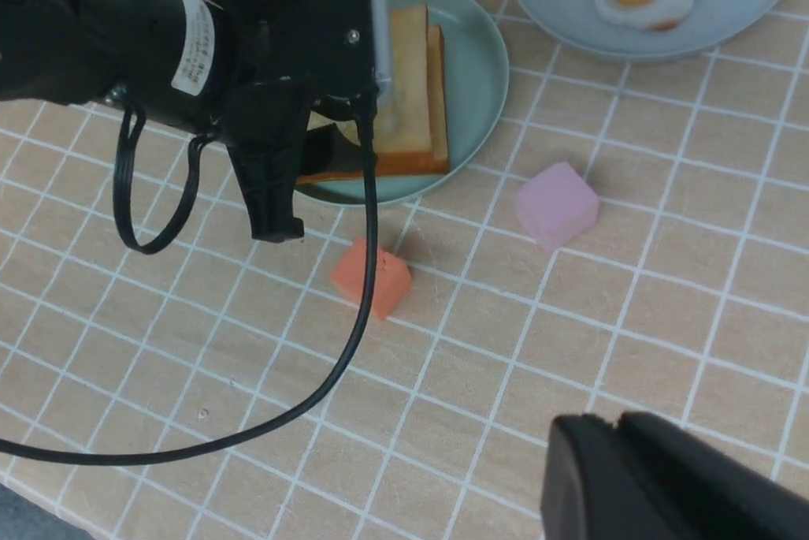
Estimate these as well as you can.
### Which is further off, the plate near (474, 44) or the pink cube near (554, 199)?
The plate.

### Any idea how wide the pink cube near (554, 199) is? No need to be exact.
~4cm.

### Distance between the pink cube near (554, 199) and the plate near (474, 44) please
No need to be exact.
~15cm.

